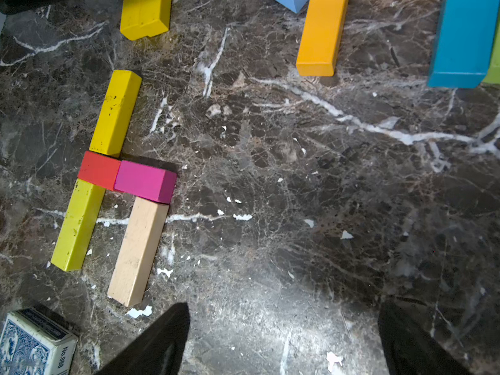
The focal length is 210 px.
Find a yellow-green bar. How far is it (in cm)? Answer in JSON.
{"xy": [78, 223], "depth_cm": 22.4}
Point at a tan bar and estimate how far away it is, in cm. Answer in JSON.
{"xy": [149, 213], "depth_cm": 19.6}
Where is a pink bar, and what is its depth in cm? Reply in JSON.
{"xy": [145, 181], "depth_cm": 20.3}
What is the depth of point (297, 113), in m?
0.180
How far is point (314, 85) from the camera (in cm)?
17.9
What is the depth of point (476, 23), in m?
0.136
